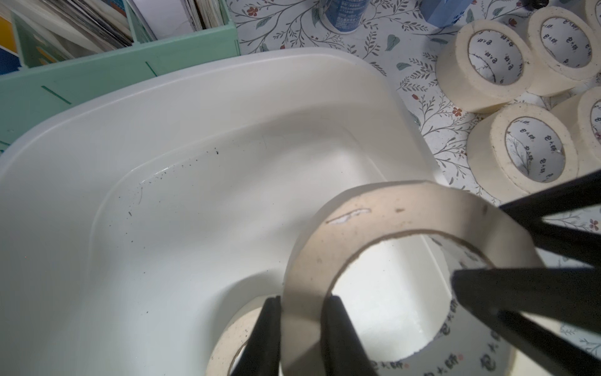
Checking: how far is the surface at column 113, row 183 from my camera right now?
8.5 in

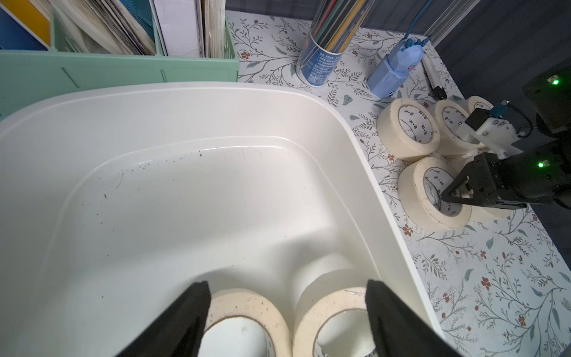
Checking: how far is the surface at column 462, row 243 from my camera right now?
13.9 in

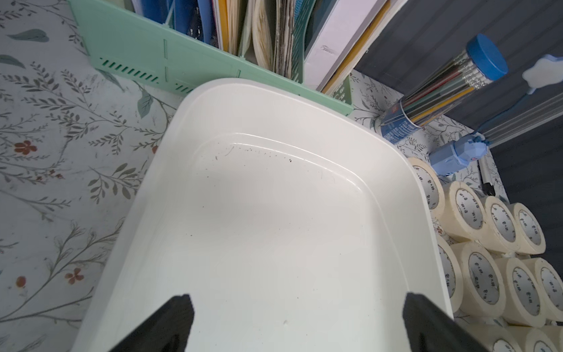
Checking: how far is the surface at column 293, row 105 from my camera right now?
10.9 in

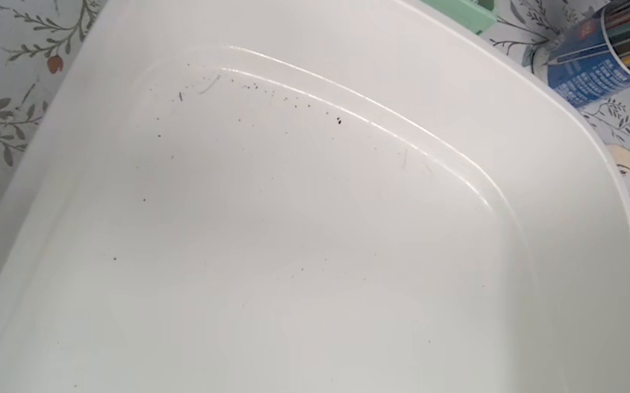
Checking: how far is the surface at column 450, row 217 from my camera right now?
14.4 in

